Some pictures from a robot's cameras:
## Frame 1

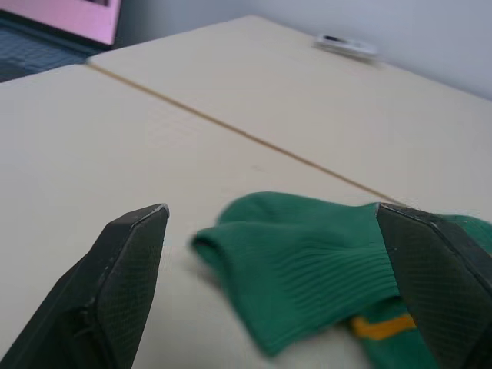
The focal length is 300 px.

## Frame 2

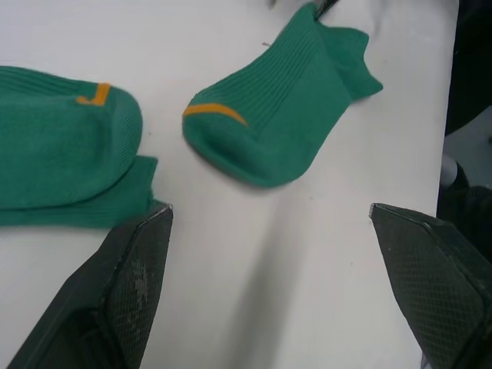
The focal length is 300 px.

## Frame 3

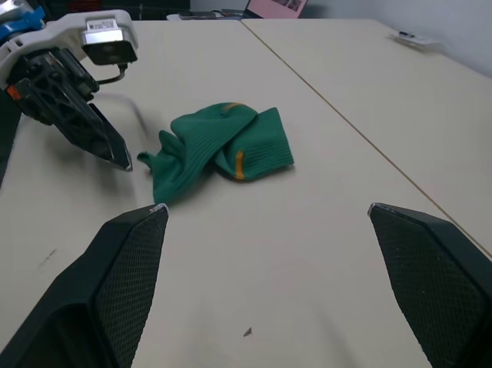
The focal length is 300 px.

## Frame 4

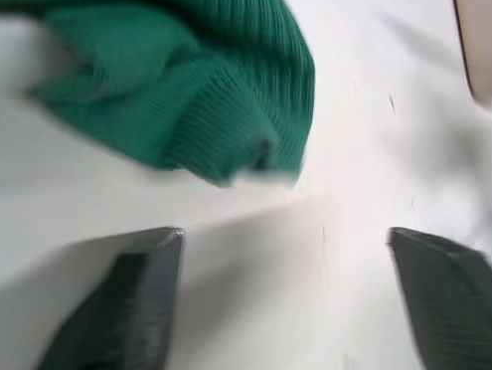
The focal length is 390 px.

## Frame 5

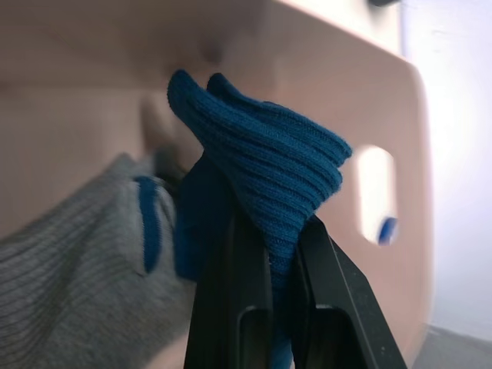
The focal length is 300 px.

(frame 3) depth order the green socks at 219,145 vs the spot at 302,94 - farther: the spot at 302,94
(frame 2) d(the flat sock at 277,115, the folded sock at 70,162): 114 mm
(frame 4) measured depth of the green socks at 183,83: 93 mm
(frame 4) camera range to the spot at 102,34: 70 mm
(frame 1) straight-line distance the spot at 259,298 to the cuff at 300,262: 26 mm
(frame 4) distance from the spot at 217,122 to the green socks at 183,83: 12 mm
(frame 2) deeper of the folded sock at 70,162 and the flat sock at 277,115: the flat sock
